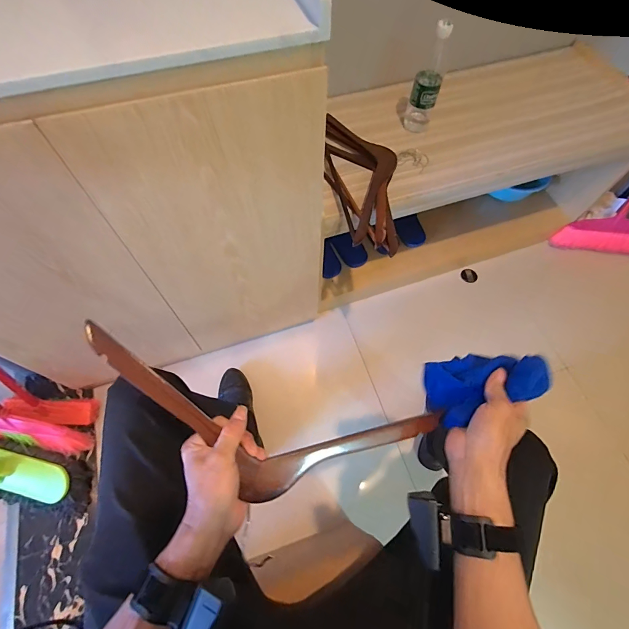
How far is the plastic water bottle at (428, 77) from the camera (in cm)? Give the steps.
Edges: (447, 19), (412, 131)
Real span ~ 27.3 cm
Span in pixels = sqrt((447 - 412)**2 + (131 - 19)**2) = 117 px
Focal length ~ 350 px
Distance = focal length * real span / span in pixels = 350 * 27.3 / 117 = 81.7 cm
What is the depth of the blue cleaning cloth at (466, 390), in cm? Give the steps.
Edges: (425, 398), (552, 374)
Real span ~ 16.3 cm
Span in pixels = sqrt((552 - 425)**2 + (398 - 374)**2) = 129 px
Distance = focal length * real span / span in pixels = 350 * 16.3 / 129 = 44.2 cm
